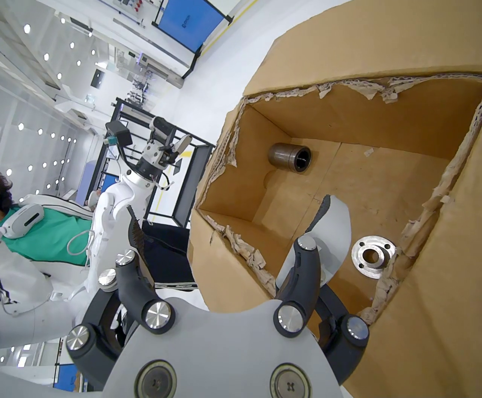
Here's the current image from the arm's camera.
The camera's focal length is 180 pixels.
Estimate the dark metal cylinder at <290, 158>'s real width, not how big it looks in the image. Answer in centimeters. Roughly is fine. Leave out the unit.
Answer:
5
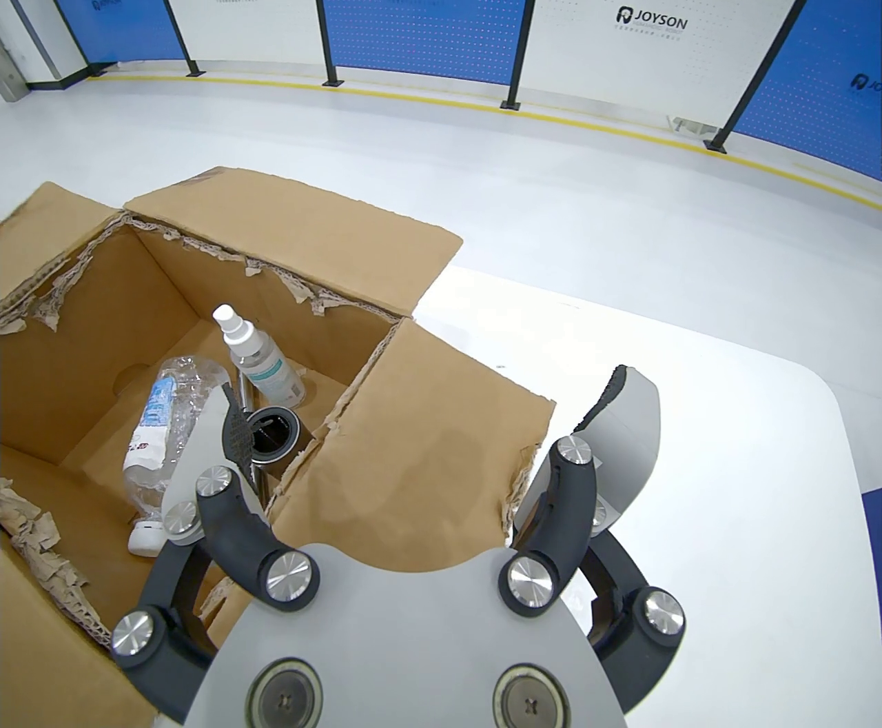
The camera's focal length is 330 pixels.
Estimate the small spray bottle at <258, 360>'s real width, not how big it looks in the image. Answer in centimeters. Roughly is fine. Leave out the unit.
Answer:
4
